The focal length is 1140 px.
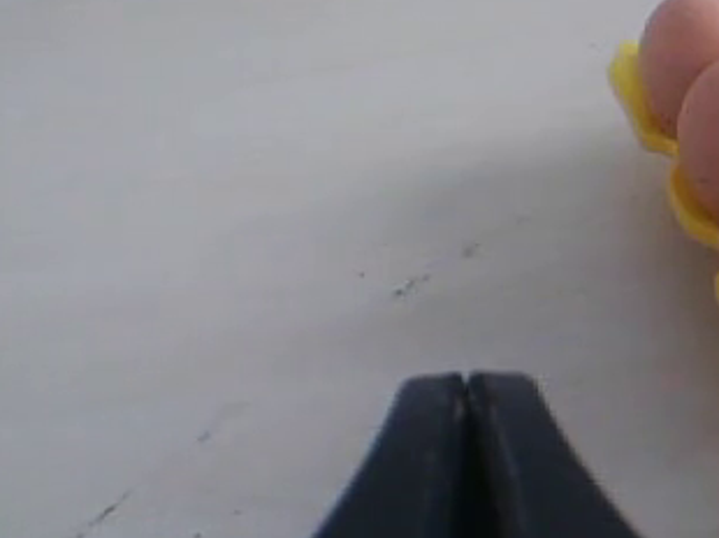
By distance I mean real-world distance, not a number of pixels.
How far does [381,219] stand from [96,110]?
161mm

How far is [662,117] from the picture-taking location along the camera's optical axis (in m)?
0.347

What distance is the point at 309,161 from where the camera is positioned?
437 millimetres

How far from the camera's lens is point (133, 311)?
15.45 inches

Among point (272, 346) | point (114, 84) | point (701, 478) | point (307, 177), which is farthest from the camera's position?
point (114, 84)

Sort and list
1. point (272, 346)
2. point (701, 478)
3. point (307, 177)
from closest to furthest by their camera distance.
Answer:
point (701, 478)
point (272, 346)
point (307, 177)

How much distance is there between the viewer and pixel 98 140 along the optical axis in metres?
0.478

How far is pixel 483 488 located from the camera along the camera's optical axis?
98 millimetres

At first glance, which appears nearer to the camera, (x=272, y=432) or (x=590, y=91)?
(x=272, y=432)

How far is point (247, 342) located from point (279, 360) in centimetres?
1.5

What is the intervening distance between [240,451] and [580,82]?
204 millimetres

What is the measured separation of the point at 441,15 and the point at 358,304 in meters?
0.188

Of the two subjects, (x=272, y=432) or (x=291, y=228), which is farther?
(x=291, y=228)

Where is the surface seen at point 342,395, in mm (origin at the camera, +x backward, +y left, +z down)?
(-345, 5, 37)

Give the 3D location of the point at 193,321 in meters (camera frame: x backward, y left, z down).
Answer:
(-0.382, 0.054, 0.017)

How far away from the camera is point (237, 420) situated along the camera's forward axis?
34.7 centimetres

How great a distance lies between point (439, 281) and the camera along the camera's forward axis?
371 millimetres

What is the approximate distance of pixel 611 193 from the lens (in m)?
0.387

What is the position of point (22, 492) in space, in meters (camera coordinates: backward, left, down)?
(-0.345, 0.095, 0.063)

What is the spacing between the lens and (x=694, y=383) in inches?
12.58

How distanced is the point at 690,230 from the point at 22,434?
209mm

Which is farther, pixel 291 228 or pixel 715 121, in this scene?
pixel 291 228

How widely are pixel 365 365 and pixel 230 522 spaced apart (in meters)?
0.061
